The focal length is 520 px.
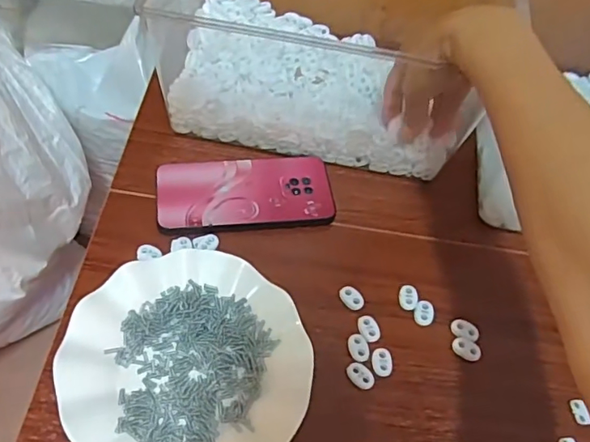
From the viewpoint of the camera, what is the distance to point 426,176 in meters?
0.53

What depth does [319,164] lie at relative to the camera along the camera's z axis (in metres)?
0.52

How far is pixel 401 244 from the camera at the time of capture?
481 mm

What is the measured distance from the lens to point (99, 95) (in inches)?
31.13

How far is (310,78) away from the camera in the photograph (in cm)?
56.8

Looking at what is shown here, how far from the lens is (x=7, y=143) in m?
0.64

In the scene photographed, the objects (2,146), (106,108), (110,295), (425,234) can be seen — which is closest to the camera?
(110,295)

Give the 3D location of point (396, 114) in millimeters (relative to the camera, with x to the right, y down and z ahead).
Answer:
(92, -97, 497)

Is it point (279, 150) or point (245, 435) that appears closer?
point (245, 435)

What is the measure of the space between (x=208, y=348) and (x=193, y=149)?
220mm

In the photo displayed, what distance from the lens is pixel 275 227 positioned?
1.560 feet

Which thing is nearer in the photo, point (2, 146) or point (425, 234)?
point (425, 234)

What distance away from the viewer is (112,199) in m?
0.47

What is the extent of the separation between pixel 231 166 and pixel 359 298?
177mm

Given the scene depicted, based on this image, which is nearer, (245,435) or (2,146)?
(245,435)

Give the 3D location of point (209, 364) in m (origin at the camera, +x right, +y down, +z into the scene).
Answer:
(-0.067, 0.112, 0.391)

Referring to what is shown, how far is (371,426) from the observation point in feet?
1.29

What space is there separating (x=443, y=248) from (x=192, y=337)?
24.3 cm

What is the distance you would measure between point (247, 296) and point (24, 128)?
45.6cm

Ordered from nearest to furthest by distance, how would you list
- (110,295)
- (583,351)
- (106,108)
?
(583,351)
(110,295)
(106,108)

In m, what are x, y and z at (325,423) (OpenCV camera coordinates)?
(0.023, 0.155, 0.389)

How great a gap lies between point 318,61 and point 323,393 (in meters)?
0.36

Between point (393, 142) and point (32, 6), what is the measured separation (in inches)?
26.59
